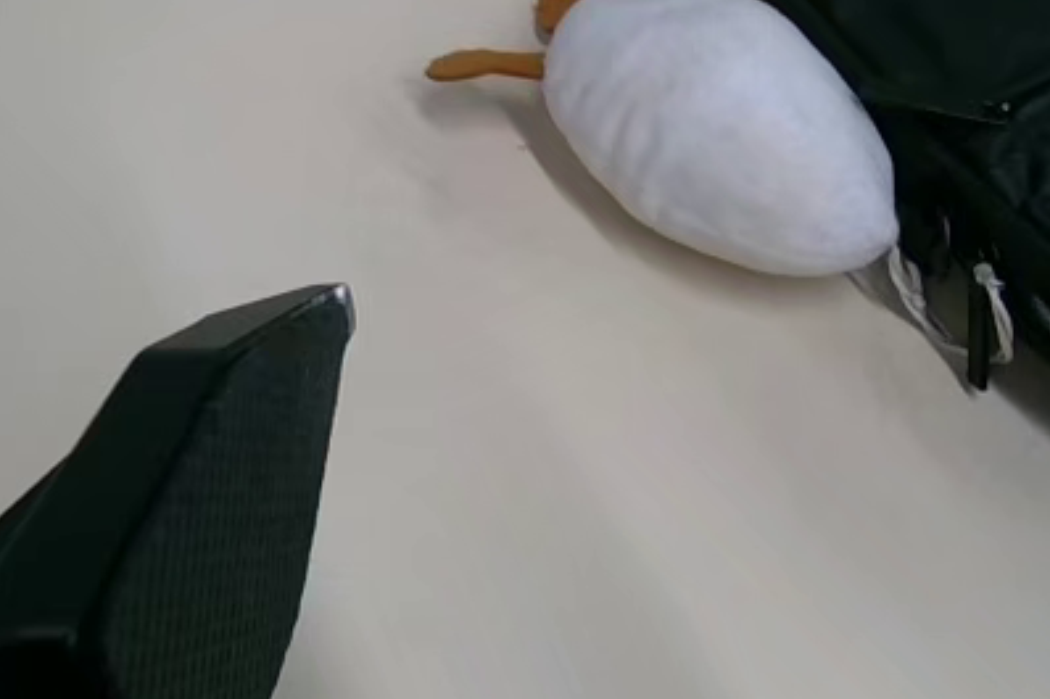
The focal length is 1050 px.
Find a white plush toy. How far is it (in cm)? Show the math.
Location: (687, 93)
Edges: (626, 207), (764, 5)
Size in the image = sqrt((764 - 626)**2 + (207 - 5)**2) = 245 px
True size ~ 5.6 cm
Distance from the camera = focal length * true size / size in the image = 1050 * 5.6 / 245 = 24.0 cm
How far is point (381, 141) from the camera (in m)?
0.258
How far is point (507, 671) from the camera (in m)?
0.180
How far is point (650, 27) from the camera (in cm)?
23.8
